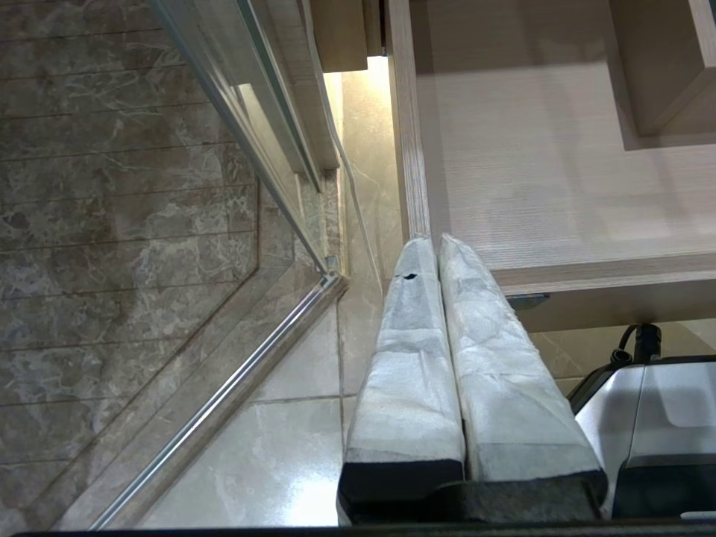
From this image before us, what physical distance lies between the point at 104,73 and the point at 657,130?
0.694m

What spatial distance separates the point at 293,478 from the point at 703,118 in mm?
538

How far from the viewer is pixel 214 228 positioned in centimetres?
62.4

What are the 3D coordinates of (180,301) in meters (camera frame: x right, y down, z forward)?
(-0.220, 0.042, 0.595)

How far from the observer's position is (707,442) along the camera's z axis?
13.71 inches

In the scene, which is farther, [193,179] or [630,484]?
[193,179]

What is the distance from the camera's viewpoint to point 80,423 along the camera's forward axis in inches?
22.06

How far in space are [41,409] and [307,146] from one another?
430 millimetres

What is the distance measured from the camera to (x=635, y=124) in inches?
16.32

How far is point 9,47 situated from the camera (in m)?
0.706

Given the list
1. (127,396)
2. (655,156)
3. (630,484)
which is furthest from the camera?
(127,396)

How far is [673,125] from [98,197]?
655 millimetres

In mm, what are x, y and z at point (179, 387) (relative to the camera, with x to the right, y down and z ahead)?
(-210, 139, 563)

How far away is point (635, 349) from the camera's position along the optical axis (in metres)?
0.417

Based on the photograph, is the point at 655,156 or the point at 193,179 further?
the point at 193,179

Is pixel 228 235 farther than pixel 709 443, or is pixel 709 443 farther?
pixel 228 235

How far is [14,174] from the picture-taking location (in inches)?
25.76

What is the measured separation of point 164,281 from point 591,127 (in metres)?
0.505

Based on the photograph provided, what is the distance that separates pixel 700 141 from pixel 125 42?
0.726 metres

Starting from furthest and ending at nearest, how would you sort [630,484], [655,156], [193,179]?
[193,179] → [655,156] → [630,484]

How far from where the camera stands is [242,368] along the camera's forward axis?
22.02 inches

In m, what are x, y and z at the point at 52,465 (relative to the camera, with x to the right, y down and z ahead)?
(-0.347, 0.223, 0.553)

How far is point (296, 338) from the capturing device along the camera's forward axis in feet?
1.917
